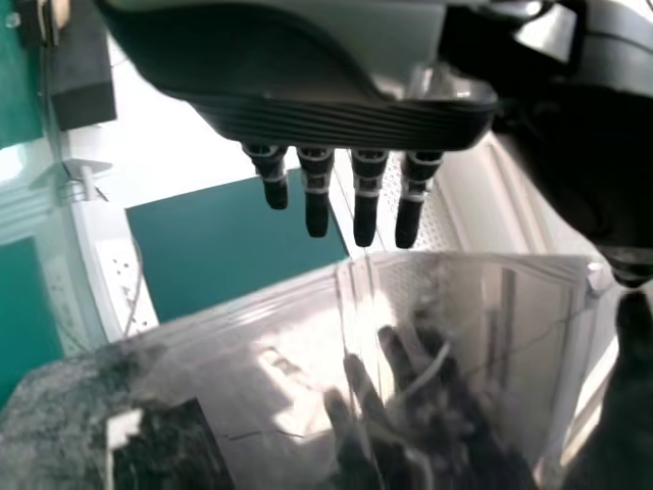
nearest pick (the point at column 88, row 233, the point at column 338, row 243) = The point at column 88, row 233.
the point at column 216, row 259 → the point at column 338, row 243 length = 279 mm.
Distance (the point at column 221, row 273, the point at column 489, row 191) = 682 mm.
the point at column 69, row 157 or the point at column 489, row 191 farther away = The point at column 489, row 191.
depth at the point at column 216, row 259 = 771 mm.
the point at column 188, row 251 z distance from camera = 750 mm.
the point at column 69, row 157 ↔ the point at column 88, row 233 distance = 143 mm.
